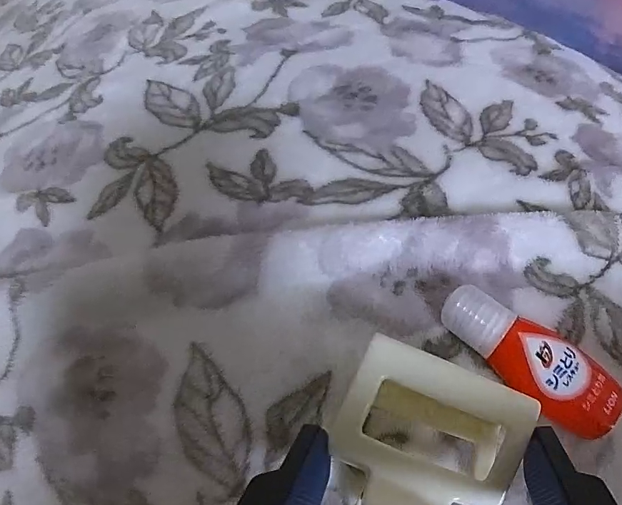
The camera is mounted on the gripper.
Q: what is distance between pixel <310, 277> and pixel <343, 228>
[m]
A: about 0.021 m
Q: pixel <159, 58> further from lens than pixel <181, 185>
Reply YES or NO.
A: YES
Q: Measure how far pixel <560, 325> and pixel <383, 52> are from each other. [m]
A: about 0.186 m
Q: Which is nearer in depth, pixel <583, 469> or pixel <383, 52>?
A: pixel <583, 469>
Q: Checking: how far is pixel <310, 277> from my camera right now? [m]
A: about 0.158 m
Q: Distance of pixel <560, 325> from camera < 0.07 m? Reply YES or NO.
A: NO
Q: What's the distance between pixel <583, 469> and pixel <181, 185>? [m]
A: about 0.200 m
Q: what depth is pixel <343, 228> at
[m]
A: about 0.157 m
